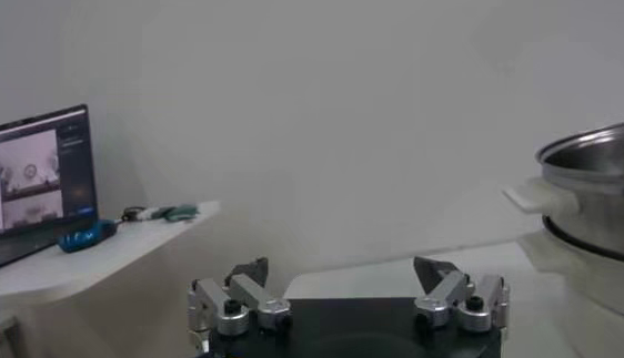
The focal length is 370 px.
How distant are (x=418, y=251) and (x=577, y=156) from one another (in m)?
0.375

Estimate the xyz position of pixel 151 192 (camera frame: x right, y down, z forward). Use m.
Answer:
(-0.366, 0.030, 0.841)

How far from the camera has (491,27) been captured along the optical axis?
0.636 m

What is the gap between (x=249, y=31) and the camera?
72.8cm

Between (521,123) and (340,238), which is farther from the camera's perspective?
(340,238)

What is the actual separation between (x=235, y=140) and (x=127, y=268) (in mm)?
435

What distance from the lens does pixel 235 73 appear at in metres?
0.750

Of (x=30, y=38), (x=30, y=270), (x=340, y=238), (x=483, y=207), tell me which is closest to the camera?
(x=30, y=270)

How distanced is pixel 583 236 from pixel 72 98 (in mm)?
971

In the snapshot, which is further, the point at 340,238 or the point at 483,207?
the point at 340,238

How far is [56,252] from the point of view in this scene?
54.6cm

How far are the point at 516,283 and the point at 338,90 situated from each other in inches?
18.02

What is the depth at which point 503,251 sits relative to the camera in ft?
2.188

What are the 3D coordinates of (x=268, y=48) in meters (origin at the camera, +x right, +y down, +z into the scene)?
(-0.087, -0.260, 0.727)

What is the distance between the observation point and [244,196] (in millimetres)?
798

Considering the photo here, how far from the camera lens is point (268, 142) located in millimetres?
765

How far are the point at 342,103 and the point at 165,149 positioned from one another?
1.324ft

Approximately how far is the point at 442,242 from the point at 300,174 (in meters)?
0.321

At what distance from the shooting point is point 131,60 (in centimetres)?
79.1

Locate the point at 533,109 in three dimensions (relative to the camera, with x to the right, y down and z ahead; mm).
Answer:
(403, -127, 647)

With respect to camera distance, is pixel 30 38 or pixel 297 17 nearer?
pixel 297 17

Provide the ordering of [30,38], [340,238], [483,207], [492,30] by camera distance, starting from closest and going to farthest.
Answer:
[492,30]
[483,207]
[340,238]
[30,38]

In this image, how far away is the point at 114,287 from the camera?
36.09 inches
